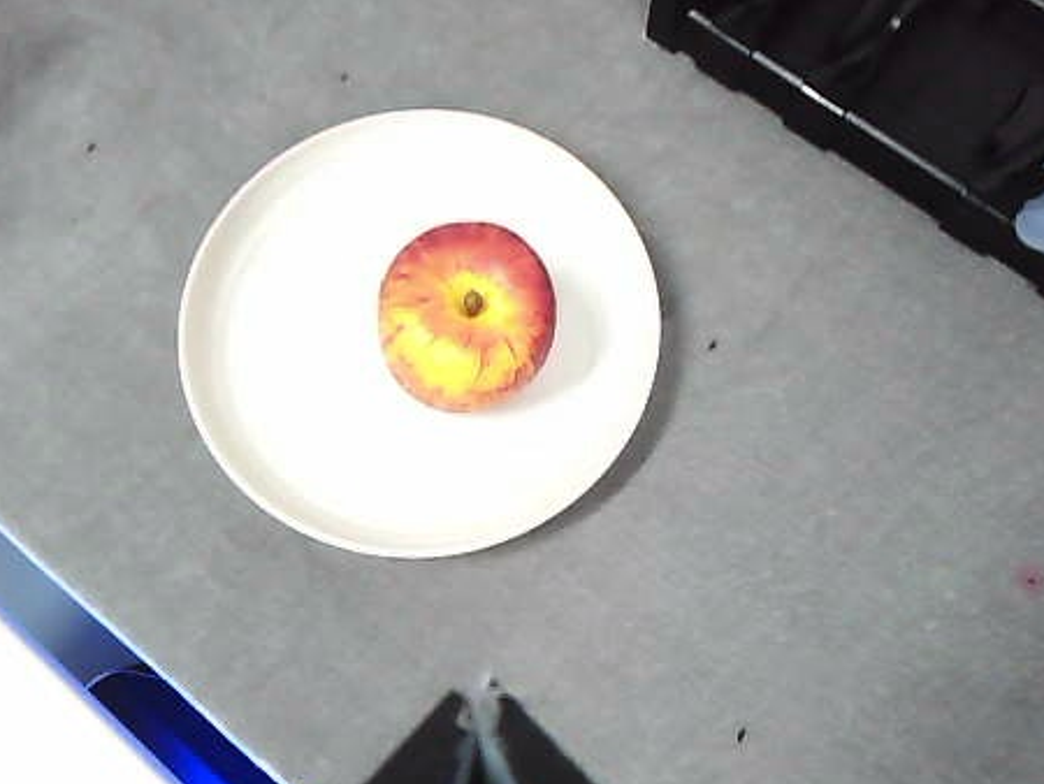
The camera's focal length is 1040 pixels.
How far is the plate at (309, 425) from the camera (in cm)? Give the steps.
Real size ≈ 20.4 cm
Edge pixels: (179, 334), (662, 334)
Size in pixels = 662 - 179 = 483 px
Depth = focal length · real size / size in pixels = 1040 · 20.4 / 483 = 43.9 cm
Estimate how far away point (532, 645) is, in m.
0.42
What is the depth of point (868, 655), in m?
0.41
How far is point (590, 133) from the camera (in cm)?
48.3
